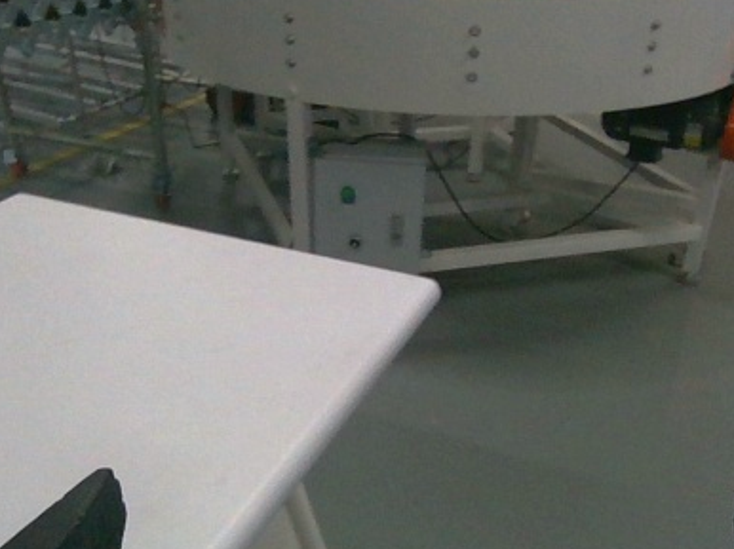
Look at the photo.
Point [185, 394] lies at roughly 0.52m from the camera.
The white table near [92, 344] appears at a camera distance of 0.58m.
Point [394, 302] appears at a camera distance of 0.62m.
Point [42, 479] lies at roughly 0.45m from the camera.
From the lens, point [276, 19] is about 1.61m away.
